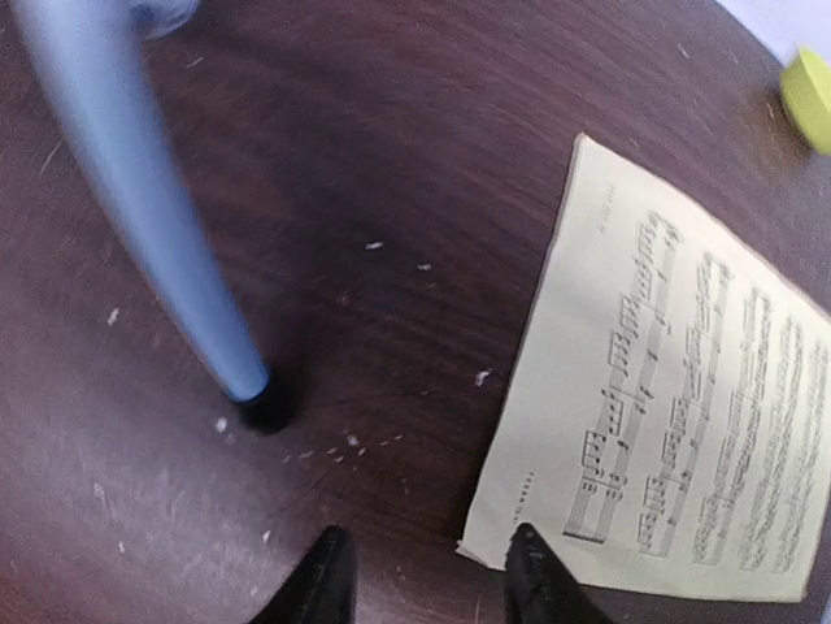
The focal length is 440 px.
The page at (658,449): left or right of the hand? Right
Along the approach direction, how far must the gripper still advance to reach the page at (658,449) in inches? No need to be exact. Around 3in
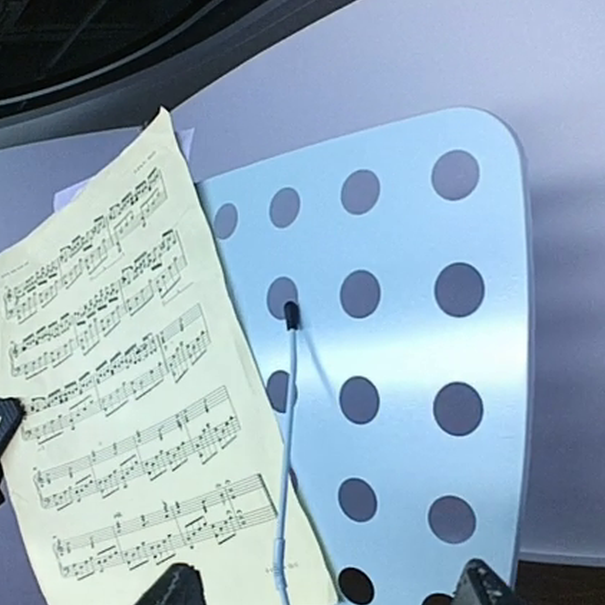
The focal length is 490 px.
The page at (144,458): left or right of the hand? Left
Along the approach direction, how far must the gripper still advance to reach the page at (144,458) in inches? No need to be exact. Around 6in
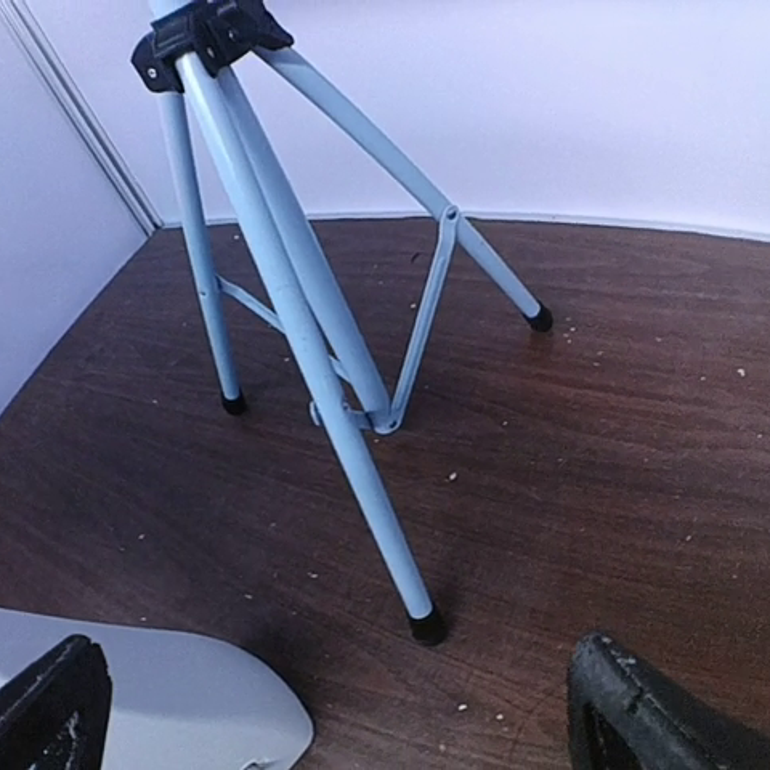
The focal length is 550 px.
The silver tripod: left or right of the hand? Left
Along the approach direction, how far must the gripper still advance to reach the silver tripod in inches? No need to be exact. Around 6in
